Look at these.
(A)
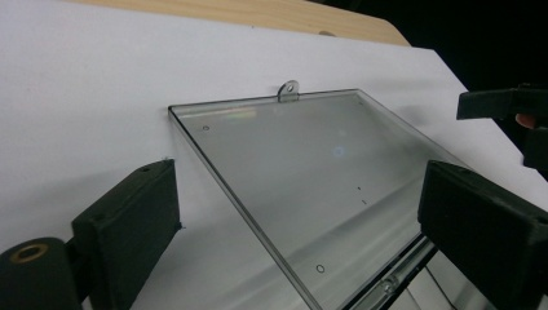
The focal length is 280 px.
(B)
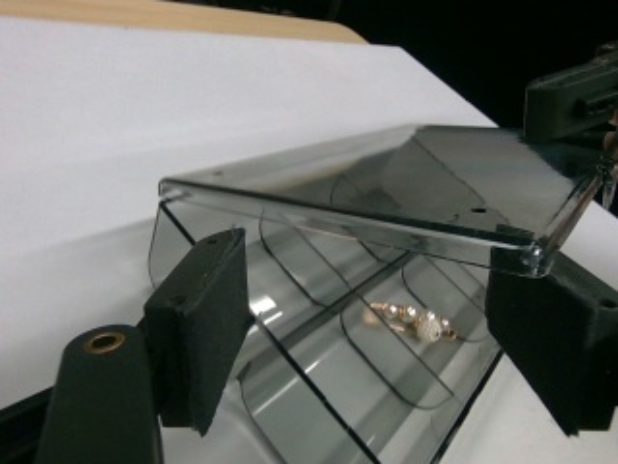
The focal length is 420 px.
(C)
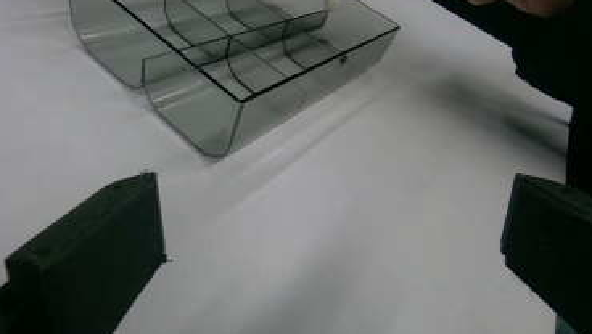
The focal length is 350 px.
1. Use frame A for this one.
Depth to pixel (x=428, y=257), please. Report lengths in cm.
12.2 centimeters.
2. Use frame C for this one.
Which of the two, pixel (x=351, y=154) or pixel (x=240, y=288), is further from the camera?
Pixel (x=351, y=154).
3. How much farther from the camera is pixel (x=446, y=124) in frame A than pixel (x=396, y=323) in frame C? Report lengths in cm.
18.1 centimeters.
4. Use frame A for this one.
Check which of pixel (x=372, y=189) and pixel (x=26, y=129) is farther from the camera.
Pixel (x=372, y=189).
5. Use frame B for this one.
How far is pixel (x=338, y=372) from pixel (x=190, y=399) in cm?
12.0 centimeters.
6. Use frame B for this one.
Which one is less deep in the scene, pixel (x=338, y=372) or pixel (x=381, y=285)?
Pixel (x=338, y=372).
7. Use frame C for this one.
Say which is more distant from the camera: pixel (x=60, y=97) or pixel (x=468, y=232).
Pixel (x=468, y=232).
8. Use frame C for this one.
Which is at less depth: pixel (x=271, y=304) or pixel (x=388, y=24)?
Pixel (x=271, y=304).
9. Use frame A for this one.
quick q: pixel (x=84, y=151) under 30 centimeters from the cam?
Yes.
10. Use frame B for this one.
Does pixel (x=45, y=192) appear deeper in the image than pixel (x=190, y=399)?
Yes.
